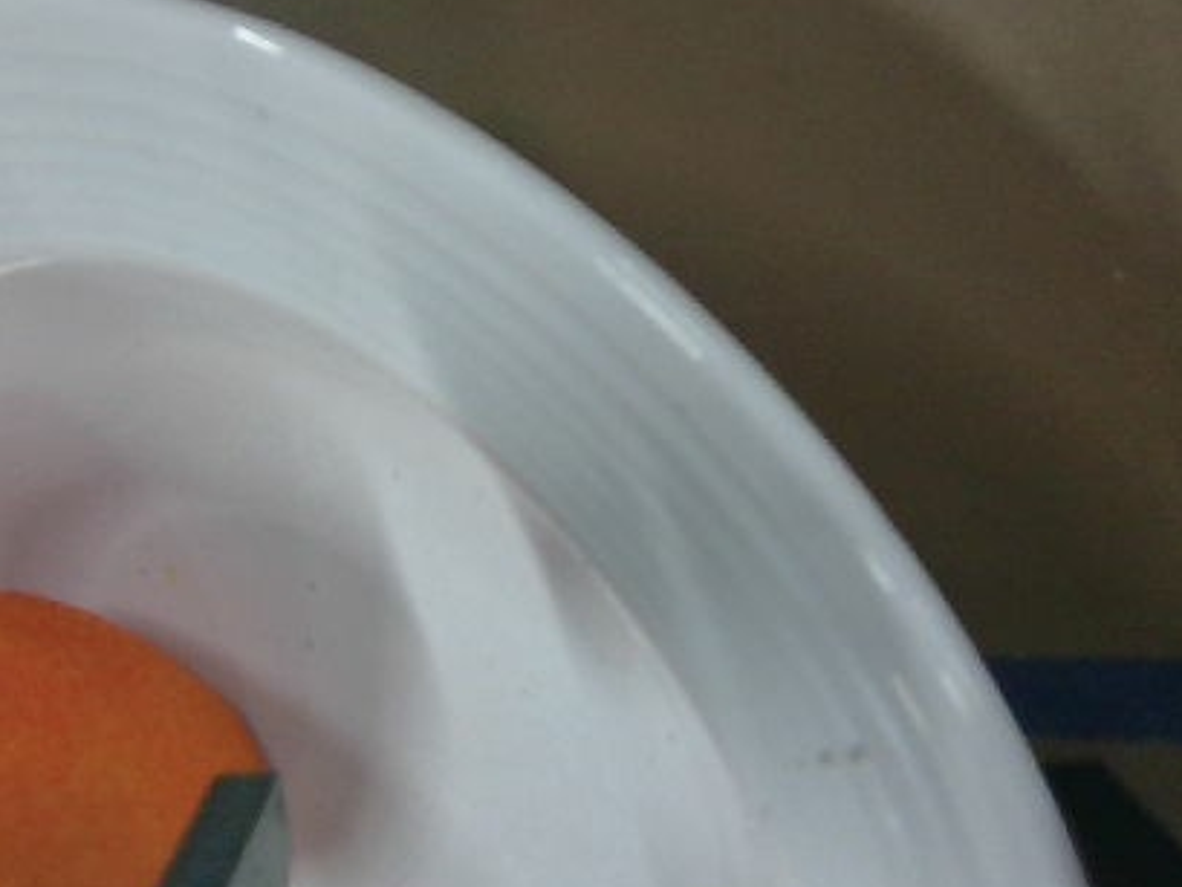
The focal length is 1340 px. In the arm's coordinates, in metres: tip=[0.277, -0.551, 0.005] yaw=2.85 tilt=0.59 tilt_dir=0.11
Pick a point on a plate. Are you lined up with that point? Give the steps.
Plate: pixel (99, 296)
Going straight down, the gripper lands at: (653, 816)
Offset right in the image: about -0.068 m
Offset up in the image: about 0.059 m
Image right, in the arm's axes = (cos(yaw), sin(yaw)) = (cos(2.85), sin(2.85)) = (-0.958, 0.287)
Image up, in the arm's axes = (-sin(yaw), cos(yaw)) = (-0.287, -0.958)
Move = offset right * image right + offset up * image up = -0.068 * (-0.958, 0.287) + 0.059 * (-0.287, -0.958) = (0.048, -0.076) m
Goal = tip + move = (0.277, -0.551) + (0.048, -0.076) = (0.325, -0.627) m
Distance to move = sqrt(0.048^2 + (-0.076)^2) = 0.090 m
Lined up (within 0.02 m)? 0.090 >= 0.02, so no
